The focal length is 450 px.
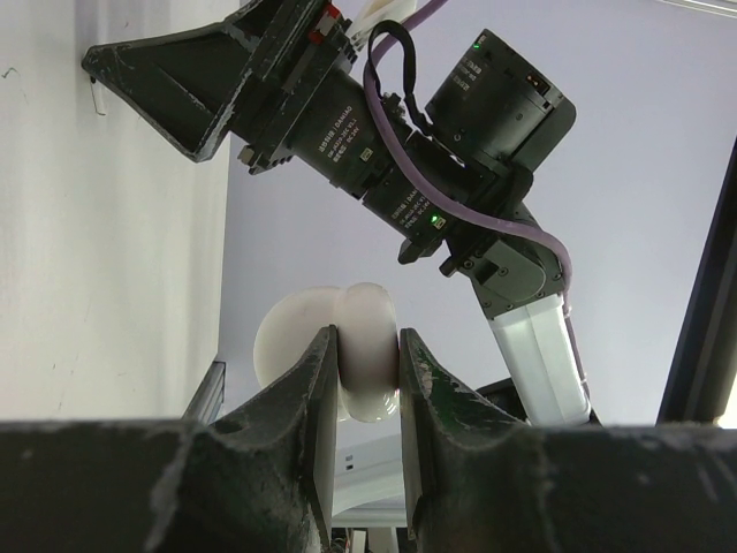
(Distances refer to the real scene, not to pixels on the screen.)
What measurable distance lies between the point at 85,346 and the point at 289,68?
0.195 metres

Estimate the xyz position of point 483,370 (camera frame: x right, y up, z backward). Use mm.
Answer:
(207, -183, -866)

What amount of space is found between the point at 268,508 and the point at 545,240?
0.871 ft

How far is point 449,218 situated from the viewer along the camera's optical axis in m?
0.261

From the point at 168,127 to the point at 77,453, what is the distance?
0.226 metres

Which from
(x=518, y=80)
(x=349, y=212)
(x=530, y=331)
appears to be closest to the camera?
(x=518, y=80)

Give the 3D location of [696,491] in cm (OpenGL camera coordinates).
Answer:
(2.3, -1.5, -3.2)

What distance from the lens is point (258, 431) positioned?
6.9 cm

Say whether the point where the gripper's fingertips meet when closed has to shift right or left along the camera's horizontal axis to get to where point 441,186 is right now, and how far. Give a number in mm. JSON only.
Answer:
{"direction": "right", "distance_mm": 40}

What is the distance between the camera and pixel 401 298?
31.81 inches

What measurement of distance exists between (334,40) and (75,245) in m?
0.173

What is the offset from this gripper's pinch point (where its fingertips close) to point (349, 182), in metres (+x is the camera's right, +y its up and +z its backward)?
(-0.013, 0.073, -0.111)

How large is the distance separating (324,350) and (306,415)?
3.8 centimetres

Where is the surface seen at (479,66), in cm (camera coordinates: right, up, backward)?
(5.3, 10.6, -22.7)

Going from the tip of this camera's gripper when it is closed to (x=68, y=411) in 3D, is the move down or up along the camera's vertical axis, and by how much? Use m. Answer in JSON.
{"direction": "down", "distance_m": 0.056}

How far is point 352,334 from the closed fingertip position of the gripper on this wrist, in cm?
1.2

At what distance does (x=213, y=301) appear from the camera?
663 millimetres

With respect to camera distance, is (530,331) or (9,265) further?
(530,331)

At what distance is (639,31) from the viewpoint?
0.760 m

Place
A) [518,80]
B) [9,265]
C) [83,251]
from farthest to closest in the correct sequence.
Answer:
[83,251]
[518,80]
[9,265]

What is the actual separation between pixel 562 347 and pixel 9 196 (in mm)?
327

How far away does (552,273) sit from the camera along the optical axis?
291 mm

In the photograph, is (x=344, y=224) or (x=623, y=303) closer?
(x=344, y=224)

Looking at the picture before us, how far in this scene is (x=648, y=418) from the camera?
3.116 ft

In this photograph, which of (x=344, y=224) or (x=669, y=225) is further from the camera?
(x=669, y=225)

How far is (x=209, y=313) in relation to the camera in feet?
2.066

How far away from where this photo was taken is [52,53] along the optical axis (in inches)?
7.86
